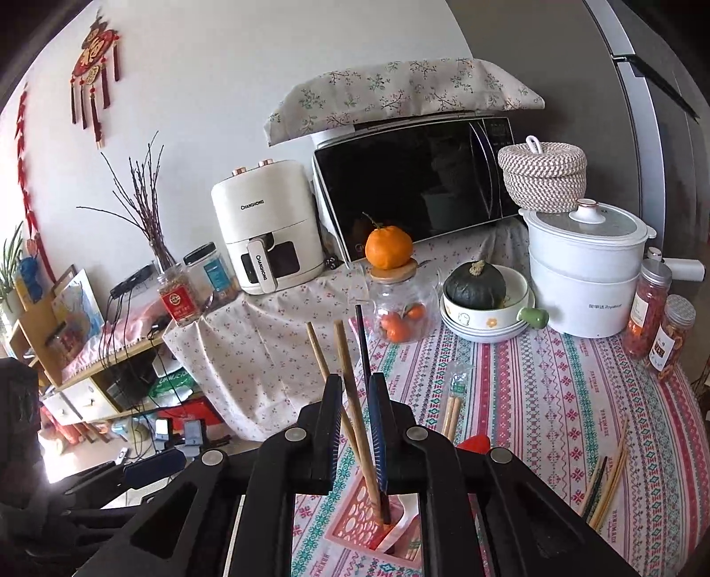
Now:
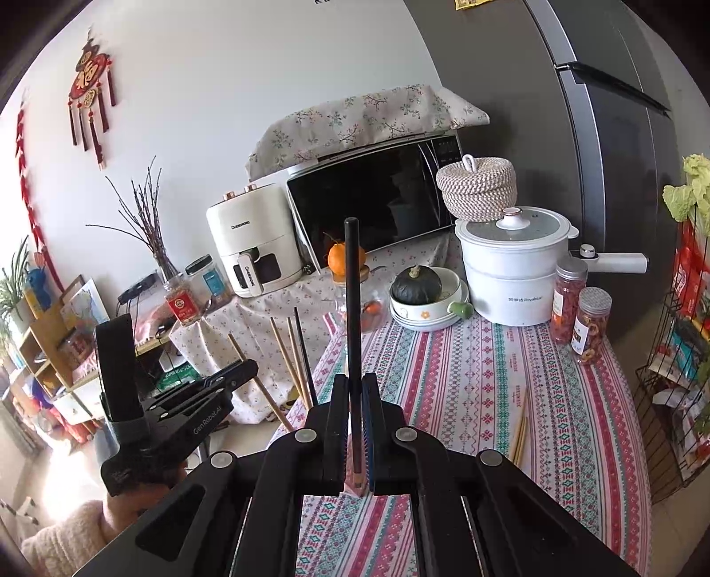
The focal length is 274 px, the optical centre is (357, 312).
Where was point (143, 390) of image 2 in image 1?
[134, 396]
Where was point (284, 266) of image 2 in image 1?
[304, 258]
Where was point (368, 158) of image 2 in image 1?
[413, 131]
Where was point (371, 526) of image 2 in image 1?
out of view
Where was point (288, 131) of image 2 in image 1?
[319, 91]
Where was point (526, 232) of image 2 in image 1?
[604, 228]
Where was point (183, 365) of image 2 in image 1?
[179, 372]
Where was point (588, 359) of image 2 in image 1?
[664, 375]
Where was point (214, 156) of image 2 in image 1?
[225, 132]
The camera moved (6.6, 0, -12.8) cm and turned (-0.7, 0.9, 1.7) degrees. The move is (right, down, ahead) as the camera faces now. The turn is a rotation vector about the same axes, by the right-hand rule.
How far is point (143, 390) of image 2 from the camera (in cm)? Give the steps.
In image 1: (134, 396)
Lens distortion: too large to triangulate
Estimated depth ≈ 82.6 cm
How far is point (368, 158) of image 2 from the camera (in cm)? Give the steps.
In image 1: (413, 131)
Lens distortion: too large to triangulate
Estimated depth ≈ 56.1 cm
